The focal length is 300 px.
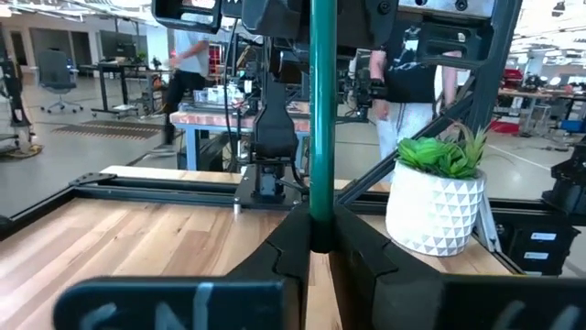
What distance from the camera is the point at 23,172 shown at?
2.697 metres

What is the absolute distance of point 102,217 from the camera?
1.616 feet

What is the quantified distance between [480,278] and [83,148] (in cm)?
421.0

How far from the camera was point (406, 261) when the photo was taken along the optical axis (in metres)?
0.064

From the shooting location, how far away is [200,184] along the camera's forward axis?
1.987ft

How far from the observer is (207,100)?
1.782m

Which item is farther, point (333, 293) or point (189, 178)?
point (189, 178)

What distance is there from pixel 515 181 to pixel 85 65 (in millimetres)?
5800

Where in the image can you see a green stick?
[320, 110]

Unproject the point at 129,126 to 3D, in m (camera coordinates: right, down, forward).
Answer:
(-2.554, -0.627, 4.551)

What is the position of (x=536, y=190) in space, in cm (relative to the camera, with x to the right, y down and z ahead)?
(220.9, 20.7, 268.8)

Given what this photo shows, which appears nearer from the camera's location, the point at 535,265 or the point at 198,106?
the point at 535,265

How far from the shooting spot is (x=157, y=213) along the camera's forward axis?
521 mm

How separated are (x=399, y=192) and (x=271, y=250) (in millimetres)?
426

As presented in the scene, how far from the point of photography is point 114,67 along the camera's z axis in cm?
455.6

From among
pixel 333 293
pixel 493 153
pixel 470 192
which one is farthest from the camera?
pixel 493 153

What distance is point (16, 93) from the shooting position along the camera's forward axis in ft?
11.356

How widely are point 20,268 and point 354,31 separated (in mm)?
470
